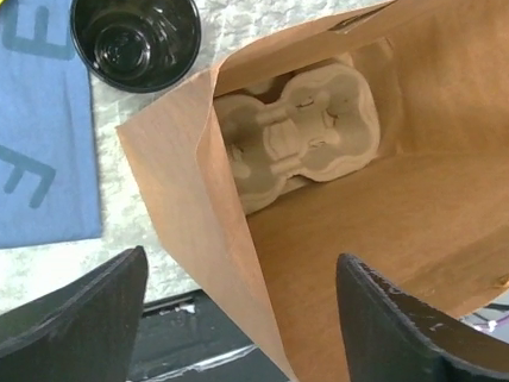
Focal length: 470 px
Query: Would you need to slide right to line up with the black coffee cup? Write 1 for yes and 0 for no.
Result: 0
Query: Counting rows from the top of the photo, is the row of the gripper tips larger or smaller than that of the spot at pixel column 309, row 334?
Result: Smaller.
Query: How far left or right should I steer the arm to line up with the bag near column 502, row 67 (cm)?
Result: 18.1 centimeters to the right.
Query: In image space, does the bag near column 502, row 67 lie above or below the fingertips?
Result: Above.
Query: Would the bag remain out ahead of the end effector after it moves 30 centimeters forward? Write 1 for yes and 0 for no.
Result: 0
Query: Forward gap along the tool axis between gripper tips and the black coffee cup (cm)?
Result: 28.4 centimeters.
